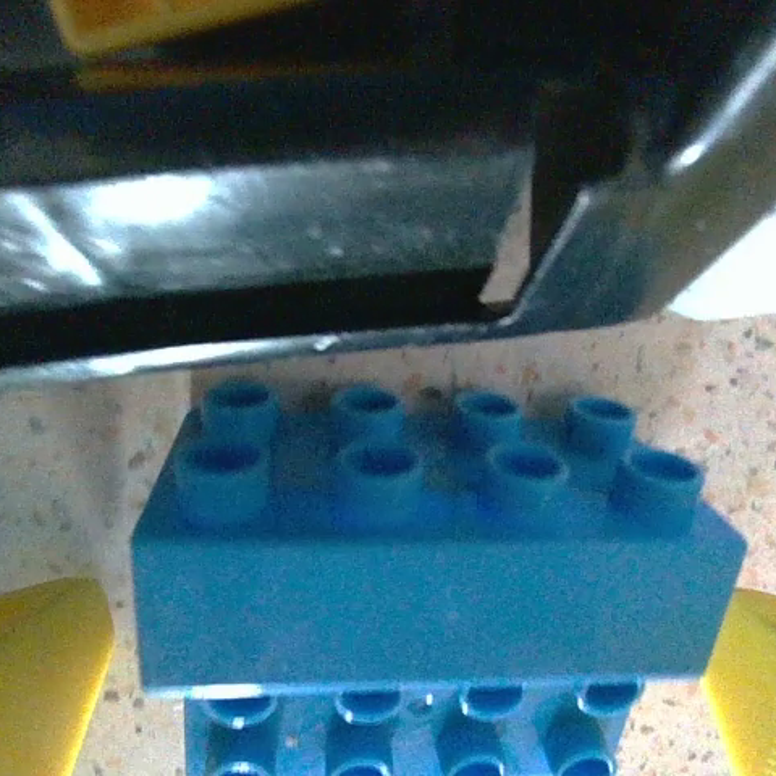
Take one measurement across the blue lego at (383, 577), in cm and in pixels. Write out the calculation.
Real span ≈ 6.2 cm
Edge pixels: (134, 577), (734, 577)
Span in pixels = 734 − 134 = 600 px
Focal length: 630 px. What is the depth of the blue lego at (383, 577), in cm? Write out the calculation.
Depth = focal length × real span ÷ span in pixels = 630 × 6.2 ÷ 600 = 6.5 cm
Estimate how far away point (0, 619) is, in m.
0.076
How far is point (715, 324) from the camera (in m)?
0.091
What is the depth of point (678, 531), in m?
0.067
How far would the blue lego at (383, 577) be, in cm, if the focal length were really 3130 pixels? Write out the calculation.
Depth = focal length × real span ÷ span in pixels = 3130 × 6.2 ÷ 600 = 32.3 cm
